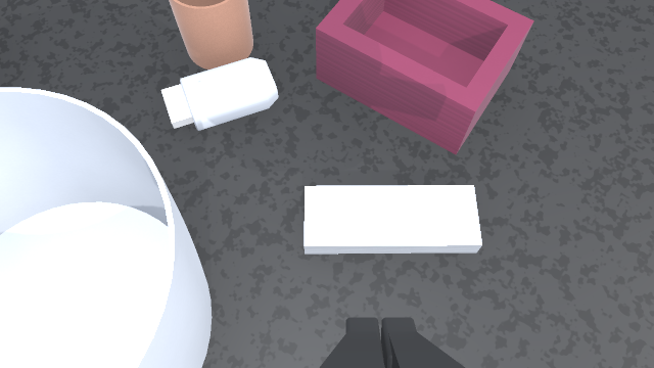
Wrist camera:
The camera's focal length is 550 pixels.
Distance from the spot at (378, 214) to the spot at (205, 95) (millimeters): 96
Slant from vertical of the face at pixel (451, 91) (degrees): 89
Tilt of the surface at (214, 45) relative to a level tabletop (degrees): 89
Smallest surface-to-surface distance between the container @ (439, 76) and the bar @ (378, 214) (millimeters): 20
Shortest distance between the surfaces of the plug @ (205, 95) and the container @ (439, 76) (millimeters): 22
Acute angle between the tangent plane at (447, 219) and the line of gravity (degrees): 90
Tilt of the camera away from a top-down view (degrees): 26
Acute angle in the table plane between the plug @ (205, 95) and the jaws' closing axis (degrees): 22
